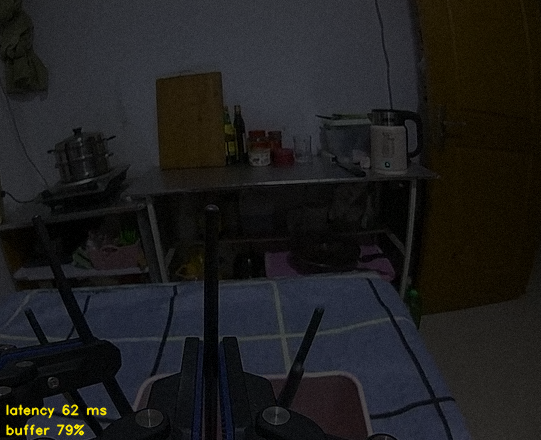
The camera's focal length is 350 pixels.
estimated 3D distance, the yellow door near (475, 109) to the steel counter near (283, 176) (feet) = 3.0
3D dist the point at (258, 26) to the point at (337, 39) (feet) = 1.2
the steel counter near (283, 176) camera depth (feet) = 4.2
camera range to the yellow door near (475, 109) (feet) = 4.1
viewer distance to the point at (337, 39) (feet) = 4.8
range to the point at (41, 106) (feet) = 4.7
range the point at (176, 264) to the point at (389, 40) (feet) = 4.9
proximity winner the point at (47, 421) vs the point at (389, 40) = point at (47, 421)
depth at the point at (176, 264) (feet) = 4.9
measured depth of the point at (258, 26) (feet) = 4.7
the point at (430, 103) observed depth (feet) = 4.1
